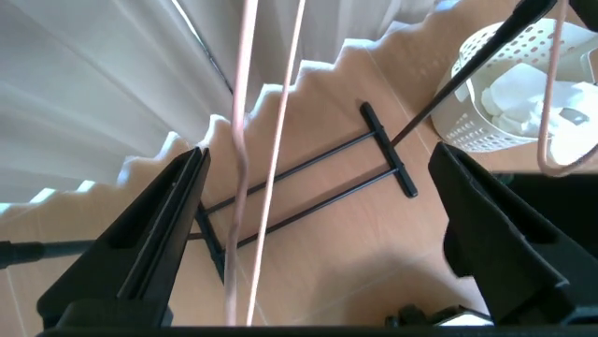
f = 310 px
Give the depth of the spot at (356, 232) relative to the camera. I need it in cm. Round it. Roughly 113 cm.
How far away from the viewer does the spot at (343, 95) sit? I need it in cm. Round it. 123 cm from the camera.
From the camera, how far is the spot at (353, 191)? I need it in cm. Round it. I'd estimate 114 cm.
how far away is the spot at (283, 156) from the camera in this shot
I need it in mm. Maybe 1187 mm.
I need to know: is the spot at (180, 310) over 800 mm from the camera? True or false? True.
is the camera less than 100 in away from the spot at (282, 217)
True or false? True.
